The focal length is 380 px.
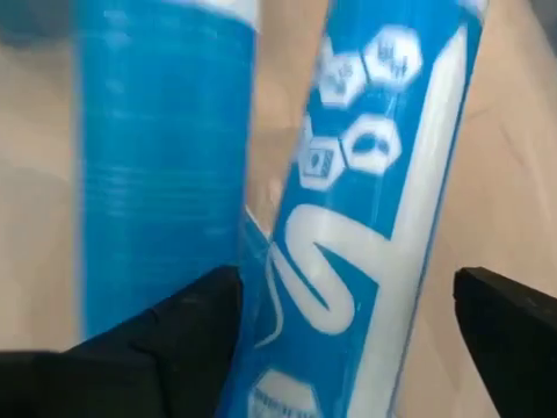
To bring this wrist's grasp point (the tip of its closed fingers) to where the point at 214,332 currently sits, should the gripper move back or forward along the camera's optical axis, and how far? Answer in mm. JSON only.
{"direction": "back", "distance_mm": 26}

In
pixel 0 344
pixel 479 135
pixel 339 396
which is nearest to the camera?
pixel 339 396

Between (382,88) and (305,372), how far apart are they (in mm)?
72

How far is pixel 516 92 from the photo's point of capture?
9.09 inches

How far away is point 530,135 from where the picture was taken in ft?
0.73

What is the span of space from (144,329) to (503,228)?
21.0 cm

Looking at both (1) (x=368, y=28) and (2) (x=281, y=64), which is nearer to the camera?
(1) (x=368, y=28)

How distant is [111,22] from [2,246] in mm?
153

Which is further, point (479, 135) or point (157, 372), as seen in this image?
point (479, 135)

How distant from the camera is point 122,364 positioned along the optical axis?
0.172 feet

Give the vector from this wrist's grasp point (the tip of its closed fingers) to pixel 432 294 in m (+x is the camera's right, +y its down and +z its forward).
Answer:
(0.064, 0.028, 0.091)

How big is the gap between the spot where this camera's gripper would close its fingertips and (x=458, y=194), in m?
0.14

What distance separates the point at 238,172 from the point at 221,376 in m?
0.05

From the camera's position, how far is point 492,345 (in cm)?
8.1

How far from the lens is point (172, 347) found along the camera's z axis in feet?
0.21

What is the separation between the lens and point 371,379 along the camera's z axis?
0.09 meters

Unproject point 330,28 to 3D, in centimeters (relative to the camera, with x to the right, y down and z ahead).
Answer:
(1.4, -5.0, 10.3)

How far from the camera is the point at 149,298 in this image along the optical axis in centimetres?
9.9

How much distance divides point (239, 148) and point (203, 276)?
3.7 centimetres

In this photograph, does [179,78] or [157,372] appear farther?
[179,78]

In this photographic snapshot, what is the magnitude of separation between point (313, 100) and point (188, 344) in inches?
2.68

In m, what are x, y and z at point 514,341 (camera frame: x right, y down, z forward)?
(0.049, 0.027, 0.073)

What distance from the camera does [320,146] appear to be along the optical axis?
0.318 feet

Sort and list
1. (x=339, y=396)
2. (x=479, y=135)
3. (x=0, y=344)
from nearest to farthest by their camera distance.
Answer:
(x=339, y=396)
(x=0, y=344)
(x=479, y=135)

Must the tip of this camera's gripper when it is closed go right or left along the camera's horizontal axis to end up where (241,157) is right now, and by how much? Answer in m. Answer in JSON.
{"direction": "left", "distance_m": 0.030}

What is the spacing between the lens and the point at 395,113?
9.0 centimetres

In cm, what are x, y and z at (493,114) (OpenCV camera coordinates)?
(13.6, -6.0, 22.6)
